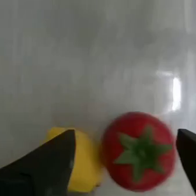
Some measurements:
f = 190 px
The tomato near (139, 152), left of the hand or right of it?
right

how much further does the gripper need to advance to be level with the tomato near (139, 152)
approx. 2.4 cm

